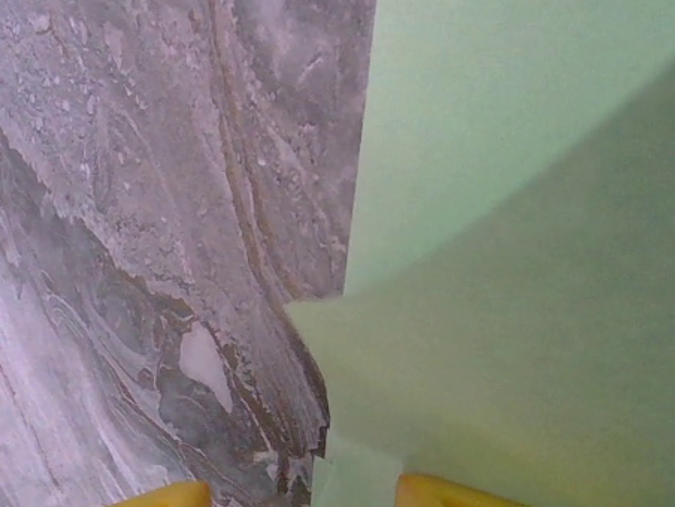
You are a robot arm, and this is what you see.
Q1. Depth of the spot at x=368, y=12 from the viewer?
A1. Approximately 82mm.

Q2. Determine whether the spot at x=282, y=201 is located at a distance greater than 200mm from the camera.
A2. no

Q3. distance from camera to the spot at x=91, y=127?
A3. Its depth is about 149mm.

